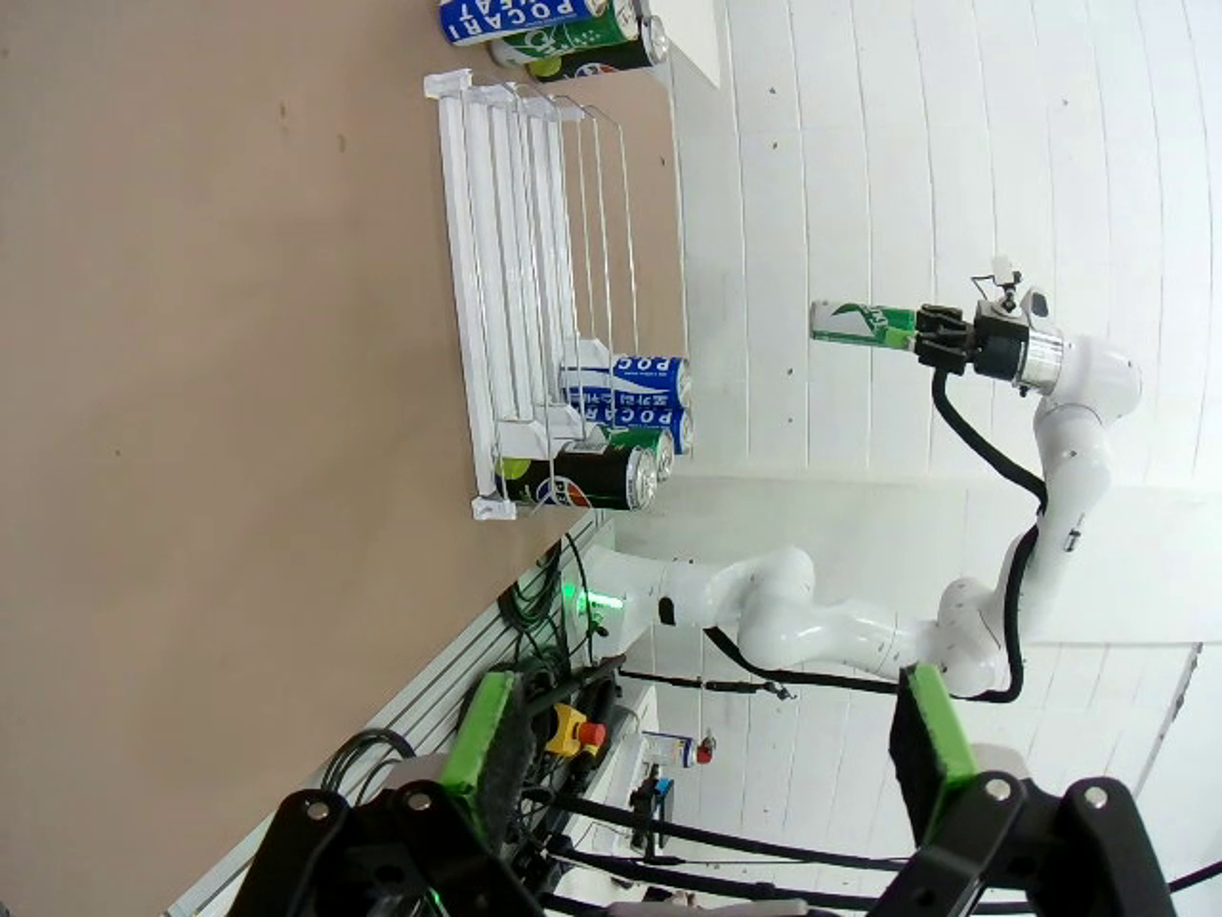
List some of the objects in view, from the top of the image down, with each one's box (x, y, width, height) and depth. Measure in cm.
- green can: [489, 0, 151, 67]; 50.7 cm
- black and green can: [529, 15, 139, 67]; 57.7 cm
- white wire rack: [424, 69, 216, 451]; 66.4 cm
- blue and white can: [559, 355, 132, 54]; 70.7 cm
- blue and white can: [584, 405, 109, 50]; 69.4 cm
- green can: [601, 426, 75, 55]; 62.7 cm
- black and green can: [498, 441, 161, 69]; 56.5 cm

